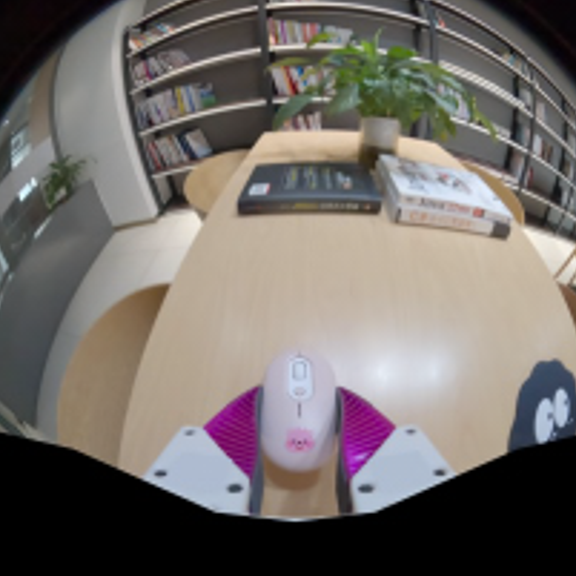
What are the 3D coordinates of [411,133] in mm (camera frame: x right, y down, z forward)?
(980, -1263, 1551)

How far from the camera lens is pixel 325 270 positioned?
322mm

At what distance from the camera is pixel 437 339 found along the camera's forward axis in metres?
0.240

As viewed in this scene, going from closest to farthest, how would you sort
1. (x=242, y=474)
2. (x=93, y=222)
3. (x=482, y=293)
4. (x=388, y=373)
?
(x=242, y=474), (x=388, y=373), (x=482, y=293), (x=93, y=222)

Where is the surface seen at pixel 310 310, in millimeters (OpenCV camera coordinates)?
(26, 26, 283)

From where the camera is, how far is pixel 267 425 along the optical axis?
0.121 m

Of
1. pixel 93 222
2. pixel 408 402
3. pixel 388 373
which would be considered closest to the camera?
pixel 408 402

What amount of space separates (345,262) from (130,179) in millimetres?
2133

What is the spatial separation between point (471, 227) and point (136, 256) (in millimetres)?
2062

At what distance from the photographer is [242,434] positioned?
0.097m

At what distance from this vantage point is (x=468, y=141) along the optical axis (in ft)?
4.844

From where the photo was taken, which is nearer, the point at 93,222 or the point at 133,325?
the point at 133,325

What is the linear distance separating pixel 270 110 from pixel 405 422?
1.746 m

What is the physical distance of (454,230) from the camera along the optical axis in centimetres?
36.7

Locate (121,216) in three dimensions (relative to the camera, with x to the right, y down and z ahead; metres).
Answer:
(-1.607, -0.699, 1.950)

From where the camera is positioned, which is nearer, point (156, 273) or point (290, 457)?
point (290, 457)

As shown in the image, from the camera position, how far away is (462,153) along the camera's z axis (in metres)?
1.569

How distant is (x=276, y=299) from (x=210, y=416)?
15.4 centimetres

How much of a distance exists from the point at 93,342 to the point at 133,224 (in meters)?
2.190

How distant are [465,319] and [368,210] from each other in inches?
9.34

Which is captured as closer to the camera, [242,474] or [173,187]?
[242,474]

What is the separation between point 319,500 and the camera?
15.1 centimetres

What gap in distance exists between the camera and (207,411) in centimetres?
21.4
